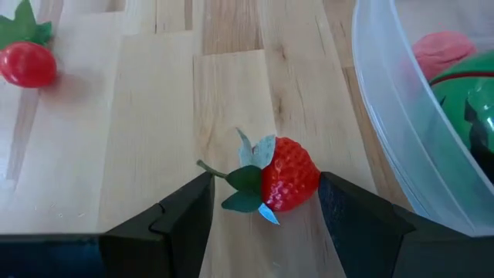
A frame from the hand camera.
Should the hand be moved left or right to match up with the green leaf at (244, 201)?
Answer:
left
